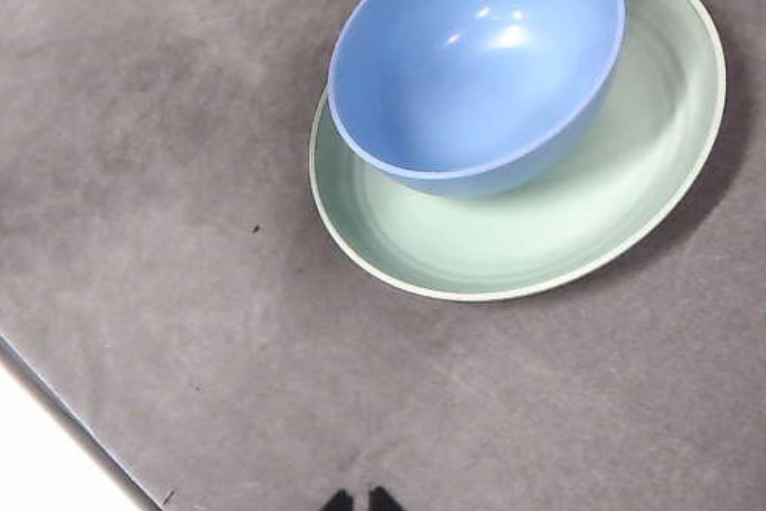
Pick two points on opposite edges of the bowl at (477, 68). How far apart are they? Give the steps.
Physical size ≈ 12.9 cm
Edges: (327, 86), (604, 86)
Size in the image = 604 − 327 = 277 px
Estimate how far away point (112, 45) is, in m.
0.512
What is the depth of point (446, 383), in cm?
33.2
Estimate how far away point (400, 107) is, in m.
0.368
